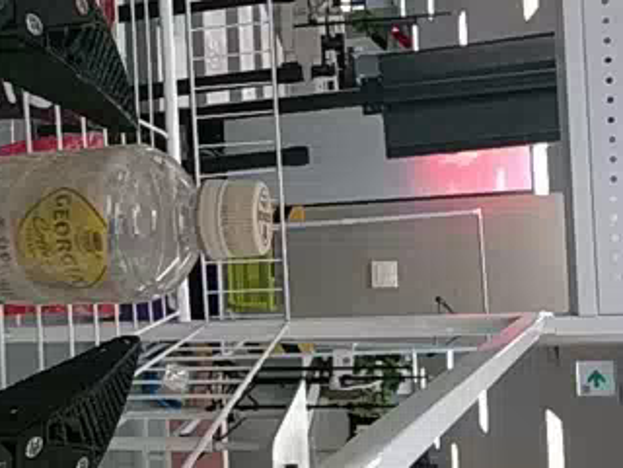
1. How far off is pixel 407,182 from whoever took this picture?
2.04 metres.
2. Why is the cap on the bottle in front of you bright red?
It isn't red; the cap is pale, off-white.
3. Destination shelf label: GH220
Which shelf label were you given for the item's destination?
GH220
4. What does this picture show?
It shows a clear plastic bottle with a cap between two black gripper fingers, beside a white wire rack in an indoor space.
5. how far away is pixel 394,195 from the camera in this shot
2.05 metres.
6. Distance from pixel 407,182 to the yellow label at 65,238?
1.99 metres.
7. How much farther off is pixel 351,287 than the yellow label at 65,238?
1.89 metres.
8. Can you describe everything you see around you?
A clear plastic bottle with a pale cap and a yellow label lies between my two black gripper fingers, next to a white wire rack. The view looks turned on its side, and behind the rack there is a grey wall area, a dark panel, some green plants and a bright pinkish glow. A small sign with a green arrow is visible off to one side.
